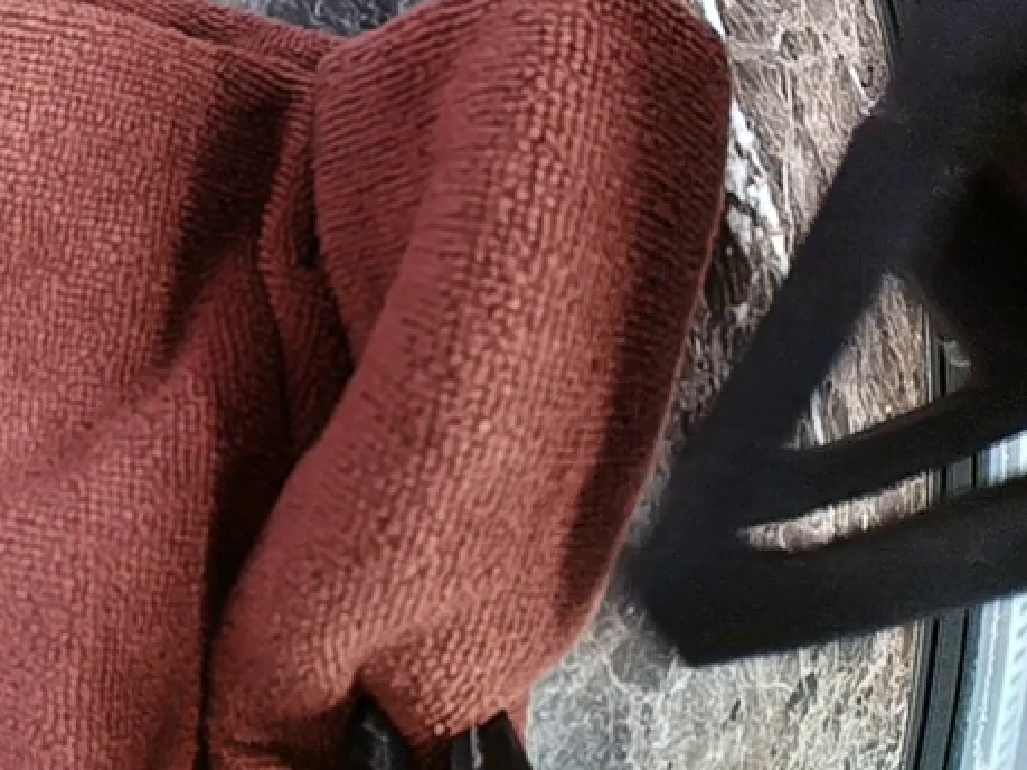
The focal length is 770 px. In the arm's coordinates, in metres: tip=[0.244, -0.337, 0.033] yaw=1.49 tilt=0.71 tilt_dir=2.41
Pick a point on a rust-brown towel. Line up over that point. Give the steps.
Rust-brown towel: at (198, 363)
Spot straight below the gripper: (361, 670)
Gap right in the image ≈ -0.027 m
Gap up in the image ≈ 0.048 m
Image right, in the arm's axes = (cos(yaw), sin(yaw)) = (cos(1.49), sin(1.49)) = (0.081, 0.997)
Image up, in the arm's axes = (-sin(yaw), cos(yaw)) = (-0.997, 0.081)
Move = gap right × image right + gap up × image up = -0.027 × (0.081, 0.997) + 0.048 × (-0.997, 0.081) = (-0.050, -0.023) m
New position = tip + move = (0.244, -0.337) + (-0.050, -0.023) = (0.194, -0.360) m
Length of the move = √((-0.050)² + (-0.023)²) = 0.055 m
Lined up before the move (within 0.02 m)? 0.055 ≥ 0.02, so no
